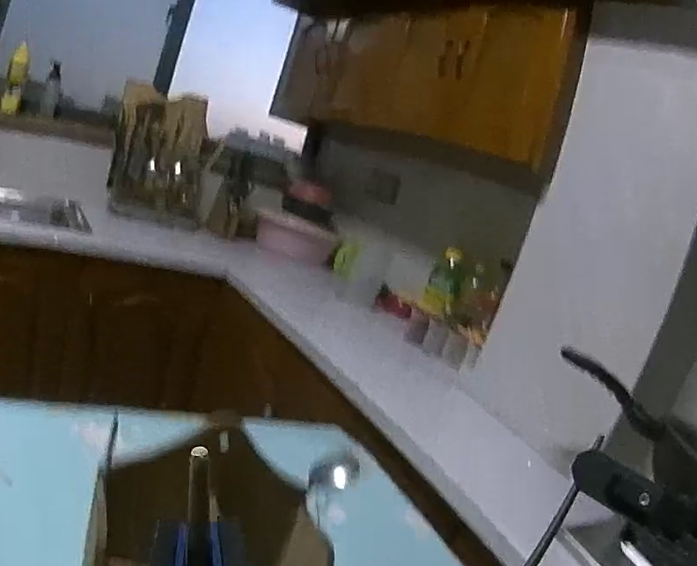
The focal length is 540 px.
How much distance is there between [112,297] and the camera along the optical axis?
4.059 feet

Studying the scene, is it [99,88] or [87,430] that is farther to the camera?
[99,88]

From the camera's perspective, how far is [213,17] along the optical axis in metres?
1.84

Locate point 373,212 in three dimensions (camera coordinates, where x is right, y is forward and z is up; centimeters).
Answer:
(9.1, 185.5, 24.0)

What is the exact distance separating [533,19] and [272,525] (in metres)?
1.12

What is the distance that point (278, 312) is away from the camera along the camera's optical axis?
112.3 cm

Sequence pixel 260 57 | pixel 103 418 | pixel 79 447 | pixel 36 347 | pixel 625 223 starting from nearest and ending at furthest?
pixel 79 447, pixel 103 418, pixel 625 223, pixel 36 347, pixel 260 57

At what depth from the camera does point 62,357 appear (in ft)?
3.97

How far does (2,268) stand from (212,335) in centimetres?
56.5

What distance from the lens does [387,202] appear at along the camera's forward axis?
5.925ft

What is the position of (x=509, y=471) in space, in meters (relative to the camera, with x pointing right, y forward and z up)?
(0.261, 0.783, -0.271)

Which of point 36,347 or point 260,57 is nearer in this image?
point 36,347

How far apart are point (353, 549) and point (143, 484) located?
12.43 inches

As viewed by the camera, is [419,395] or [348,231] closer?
[419,395]

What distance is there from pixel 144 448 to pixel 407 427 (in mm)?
395

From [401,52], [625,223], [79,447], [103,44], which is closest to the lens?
[79,447]

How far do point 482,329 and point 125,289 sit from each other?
85.9 cm

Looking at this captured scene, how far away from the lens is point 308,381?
99.2cm

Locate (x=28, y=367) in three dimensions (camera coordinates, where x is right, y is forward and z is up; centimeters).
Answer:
(-78.5, 116.5, -19.1)

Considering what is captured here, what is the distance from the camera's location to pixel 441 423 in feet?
2.80

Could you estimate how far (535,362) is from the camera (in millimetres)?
983

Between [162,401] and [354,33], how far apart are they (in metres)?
1.26

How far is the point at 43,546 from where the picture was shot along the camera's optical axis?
35.3 centimetres
